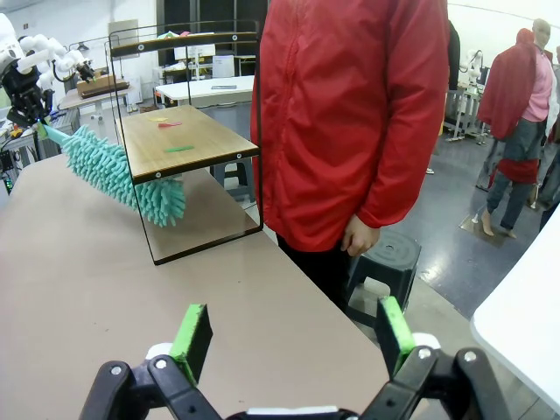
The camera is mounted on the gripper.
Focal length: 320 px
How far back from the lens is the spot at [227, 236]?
About 0.561 meters.
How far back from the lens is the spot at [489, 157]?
About 2.603 meters.
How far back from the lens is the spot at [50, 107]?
About 0.542 meters.
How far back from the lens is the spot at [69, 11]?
About 3.682 meters.
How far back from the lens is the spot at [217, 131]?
About 0.569 meters.
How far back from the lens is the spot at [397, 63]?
About 0.430 meters.
